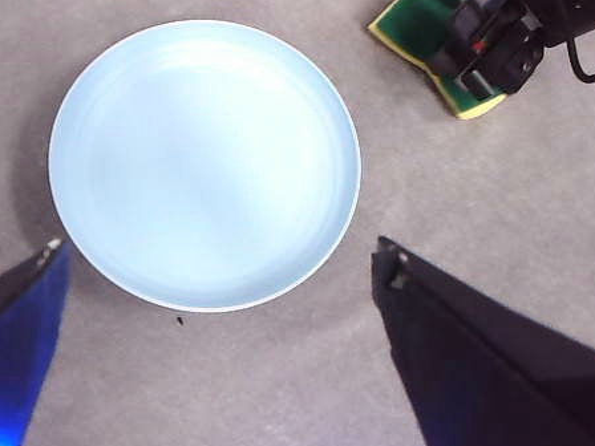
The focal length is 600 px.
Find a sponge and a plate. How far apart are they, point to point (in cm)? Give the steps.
Sponge: at (411, 27), depth: about 44.2 cm
Plate: at (203, 149), depth: about 41.2 cm
Gap in the image plane: about 17.5 cm
Depth gap = 44.2 - 41.2 = 3.0 cm
Distance = sqrt(gap in the image plane^2 + depth gap^2) = sqrt(17.5^2 + 3.0^2) = 17.8 cm
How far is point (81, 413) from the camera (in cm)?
34.7
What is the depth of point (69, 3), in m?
0.459
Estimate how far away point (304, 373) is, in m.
0.366
